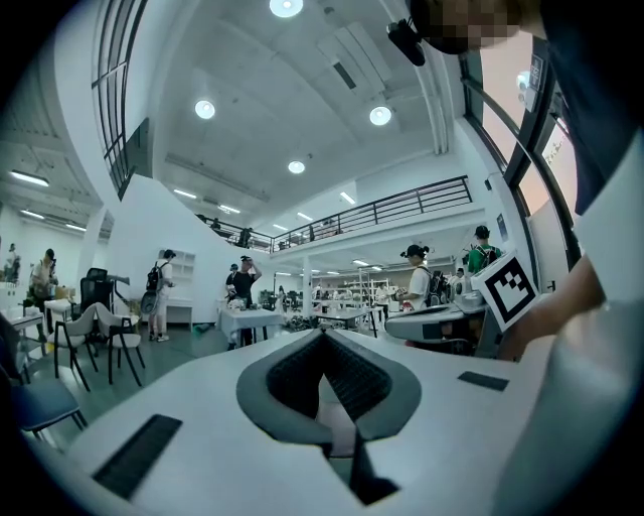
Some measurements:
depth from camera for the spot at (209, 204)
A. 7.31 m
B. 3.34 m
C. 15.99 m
A
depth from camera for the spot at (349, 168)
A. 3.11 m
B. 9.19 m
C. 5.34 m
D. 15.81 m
C
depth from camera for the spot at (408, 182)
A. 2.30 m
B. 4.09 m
B
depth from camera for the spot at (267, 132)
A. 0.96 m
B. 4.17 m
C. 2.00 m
B
